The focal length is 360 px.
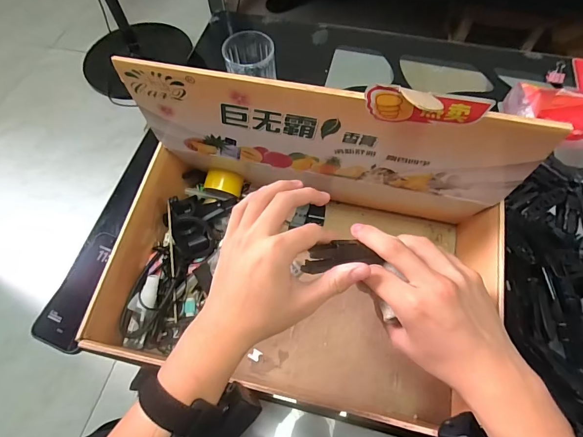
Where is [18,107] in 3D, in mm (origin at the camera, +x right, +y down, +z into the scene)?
(-903, -368, 1207)

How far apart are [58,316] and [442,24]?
4.680ft

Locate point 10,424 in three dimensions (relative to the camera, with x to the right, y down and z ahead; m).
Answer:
(-0.648, 0.474, 0.849)

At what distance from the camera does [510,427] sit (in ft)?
0.818

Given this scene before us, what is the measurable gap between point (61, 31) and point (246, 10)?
0.862m

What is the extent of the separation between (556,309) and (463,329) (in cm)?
23.3

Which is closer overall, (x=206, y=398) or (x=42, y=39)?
(x=206, y=398)

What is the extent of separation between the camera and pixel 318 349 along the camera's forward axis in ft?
1.450

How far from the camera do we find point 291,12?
5.396 feet

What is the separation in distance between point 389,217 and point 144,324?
0.357 m

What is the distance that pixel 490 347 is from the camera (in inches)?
10.32

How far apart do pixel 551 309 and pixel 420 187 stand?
0.213 meters

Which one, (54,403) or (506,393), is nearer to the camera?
(506,393)

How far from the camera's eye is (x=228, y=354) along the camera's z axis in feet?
0.902

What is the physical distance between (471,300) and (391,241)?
0.245 feet

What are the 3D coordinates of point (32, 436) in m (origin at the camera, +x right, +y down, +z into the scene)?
(-0.606, 0.510, 0.861)

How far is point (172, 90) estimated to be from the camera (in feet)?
1.164

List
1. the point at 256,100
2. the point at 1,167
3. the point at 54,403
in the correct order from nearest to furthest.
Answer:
the point at 256,100, the point at 54,403, the point at 1,167

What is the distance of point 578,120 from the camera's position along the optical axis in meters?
0.541

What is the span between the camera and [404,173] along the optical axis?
1.263 feet

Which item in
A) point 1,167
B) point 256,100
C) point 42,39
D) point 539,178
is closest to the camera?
point 256,100

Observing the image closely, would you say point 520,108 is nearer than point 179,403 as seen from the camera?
No

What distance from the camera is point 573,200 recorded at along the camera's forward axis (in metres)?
0.497
